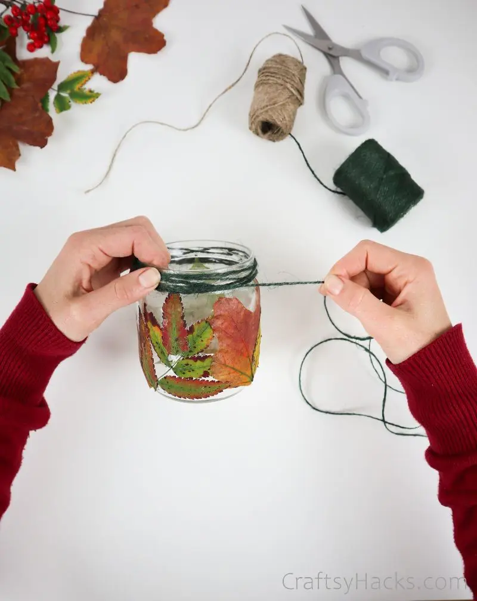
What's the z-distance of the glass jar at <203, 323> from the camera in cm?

46.6cm.

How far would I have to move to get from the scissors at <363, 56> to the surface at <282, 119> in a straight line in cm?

9.6cm.

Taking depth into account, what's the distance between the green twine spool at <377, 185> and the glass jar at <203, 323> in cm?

17.9cm.

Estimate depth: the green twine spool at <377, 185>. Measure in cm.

53.2cm.

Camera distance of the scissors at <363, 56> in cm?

56.3cm.

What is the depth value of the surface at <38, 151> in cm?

56.4cm.

